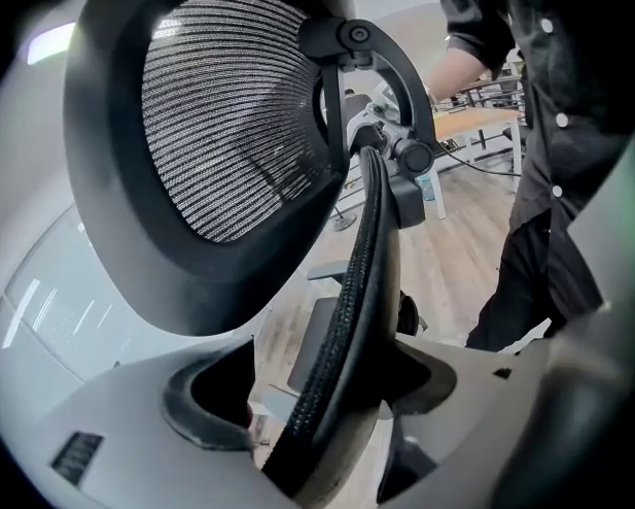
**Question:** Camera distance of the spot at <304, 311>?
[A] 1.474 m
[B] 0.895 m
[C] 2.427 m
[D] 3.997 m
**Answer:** A

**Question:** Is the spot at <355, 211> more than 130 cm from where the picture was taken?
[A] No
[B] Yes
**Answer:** B

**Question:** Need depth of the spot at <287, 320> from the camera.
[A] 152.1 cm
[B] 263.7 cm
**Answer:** A

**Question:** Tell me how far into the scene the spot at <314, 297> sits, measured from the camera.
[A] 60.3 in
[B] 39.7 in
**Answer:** A

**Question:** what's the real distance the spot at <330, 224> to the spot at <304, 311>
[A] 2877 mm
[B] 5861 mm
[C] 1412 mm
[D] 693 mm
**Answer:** C

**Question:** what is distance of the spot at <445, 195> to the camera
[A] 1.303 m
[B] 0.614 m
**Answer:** A

